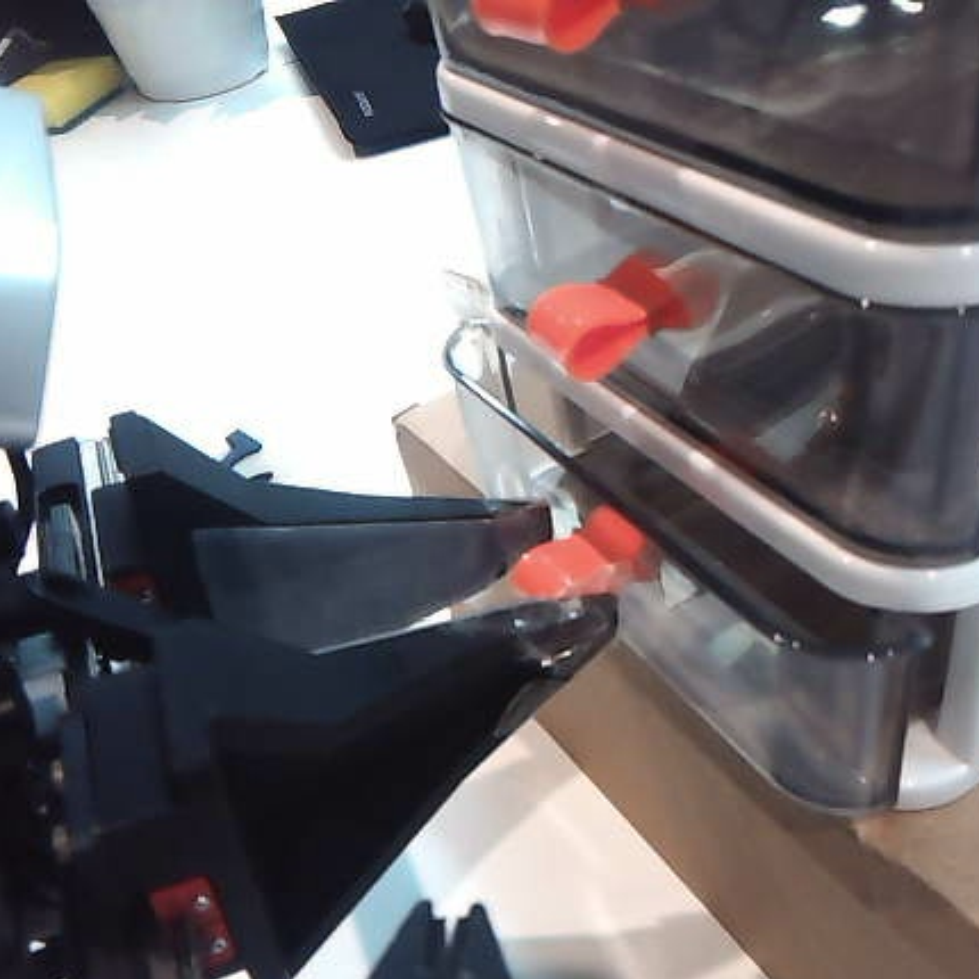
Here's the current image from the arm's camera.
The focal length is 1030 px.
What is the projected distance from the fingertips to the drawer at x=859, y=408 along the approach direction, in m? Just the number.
0.067
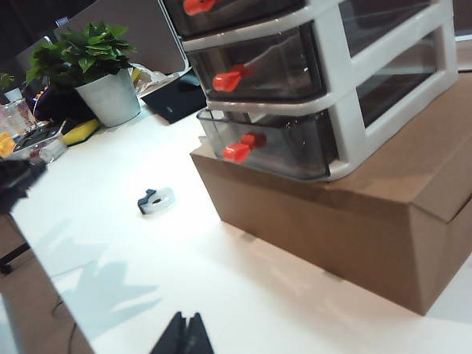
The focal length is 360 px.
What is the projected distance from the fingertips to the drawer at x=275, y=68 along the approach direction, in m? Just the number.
0.164
